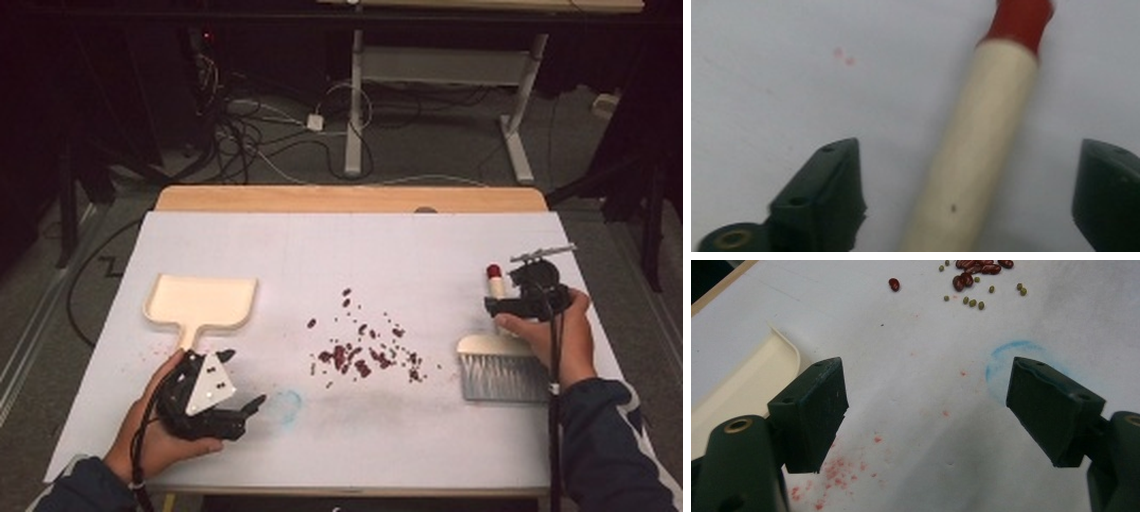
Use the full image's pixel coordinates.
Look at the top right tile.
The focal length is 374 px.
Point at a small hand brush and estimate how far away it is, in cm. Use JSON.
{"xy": [962, 197], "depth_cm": 11.3}
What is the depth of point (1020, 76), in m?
0.12
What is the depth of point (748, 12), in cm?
14.9
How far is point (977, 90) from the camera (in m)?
0.12
